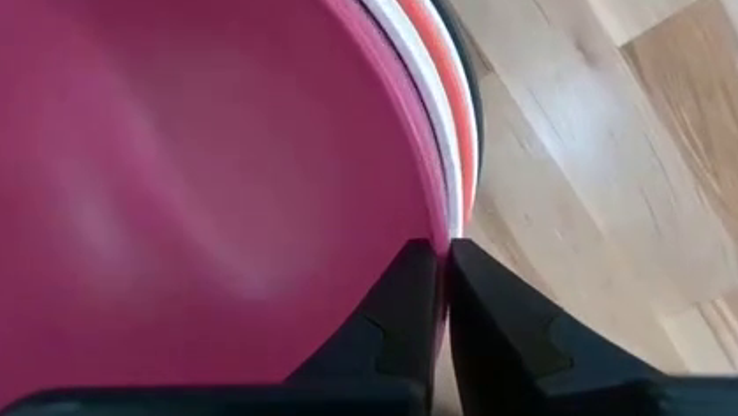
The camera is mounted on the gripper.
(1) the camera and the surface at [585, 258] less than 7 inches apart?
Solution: No
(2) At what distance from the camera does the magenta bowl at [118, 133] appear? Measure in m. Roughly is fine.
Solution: 0.16 metres
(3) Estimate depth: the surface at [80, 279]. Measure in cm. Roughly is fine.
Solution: 17 centimetres
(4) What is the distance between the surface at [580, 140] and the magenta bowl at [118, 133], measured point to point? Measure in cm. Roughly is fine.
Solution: 17 centimetres
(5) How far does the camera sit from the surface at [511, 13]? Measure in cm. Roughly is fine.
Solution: 22 centimetres
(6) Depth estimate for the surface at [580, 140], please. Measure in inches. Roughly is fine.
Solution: 9 inches
